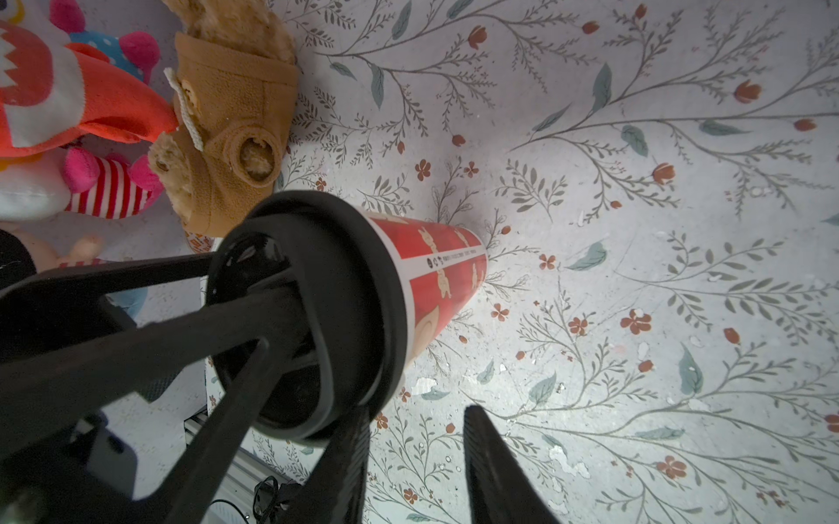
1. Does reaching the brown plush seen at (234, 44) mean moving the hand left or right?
Left
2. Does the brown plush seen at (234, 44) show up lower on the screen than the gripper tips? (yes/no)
No
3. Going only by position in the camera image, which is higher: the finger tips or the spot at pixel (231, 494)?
The finger tips
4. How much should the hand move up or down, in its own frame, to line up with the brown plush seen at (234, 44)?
Up by 12.9 cm
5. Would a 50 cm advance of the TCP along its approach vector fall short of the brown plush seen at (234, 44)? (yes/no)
No
